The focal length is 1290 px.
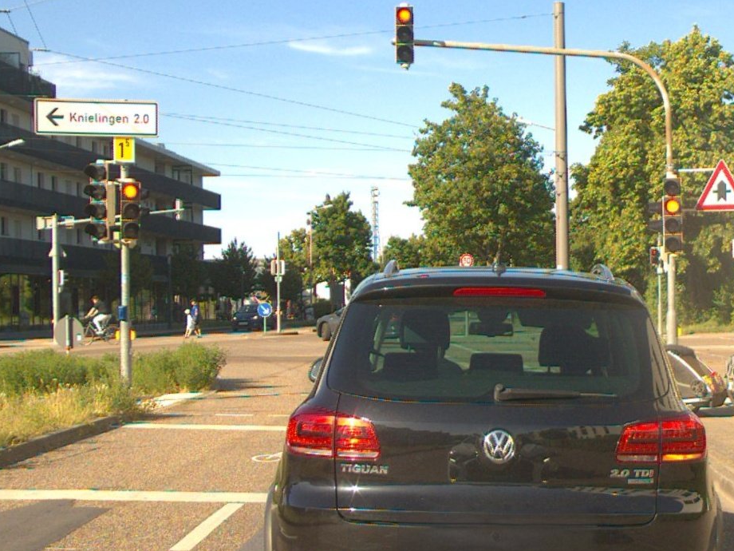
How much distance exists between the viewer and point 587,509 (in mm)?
4475

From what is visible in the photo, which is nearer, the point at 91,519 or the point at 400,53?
the point at 91,519

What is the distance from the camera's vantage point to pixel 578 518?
4557 mm

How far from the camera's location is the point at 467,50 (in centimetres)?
1957

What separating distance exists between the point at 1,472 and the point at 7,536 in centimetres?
326

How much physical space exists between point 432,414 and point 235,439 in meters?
10.1

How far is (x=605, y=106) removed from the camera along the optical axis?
2017 inches

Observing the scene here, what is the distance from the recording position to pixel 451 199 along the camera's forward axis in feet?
222

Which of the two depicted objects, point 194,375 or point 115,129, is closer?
point 115,129

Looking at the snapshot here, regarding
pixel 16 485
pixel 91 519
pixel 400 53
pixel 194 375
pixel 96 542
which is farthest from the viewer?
pixel 194 375

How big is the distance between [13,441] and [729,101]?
134ft

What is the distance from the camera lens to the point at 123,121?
1987cm

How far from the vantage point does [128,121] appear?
19.9m

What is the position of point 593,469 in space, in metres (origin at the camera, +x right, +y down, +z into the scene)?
(0.81, 0.66, 4.57)

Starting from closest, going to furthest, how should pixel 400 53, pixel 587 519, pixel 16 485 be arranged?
1. pixel 587 519
2. pixel 16 485
3. pixel 400 53

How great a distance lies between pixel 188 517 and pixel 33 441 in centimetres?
435

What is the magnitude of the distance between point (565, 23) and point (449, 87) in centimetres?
1810

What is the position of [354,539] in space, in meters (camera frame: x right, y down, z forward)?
(-0.04, 0.91, 4.71)

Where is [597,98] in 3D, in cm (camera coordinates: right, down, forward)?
(905, -663, 4994)

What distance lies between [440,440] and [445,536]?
0.48 meters

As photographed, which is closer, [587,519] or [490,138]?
[587,519]

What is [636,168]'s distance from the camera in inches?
1910

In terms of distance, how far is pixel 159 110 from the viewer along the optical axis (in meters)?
20.0
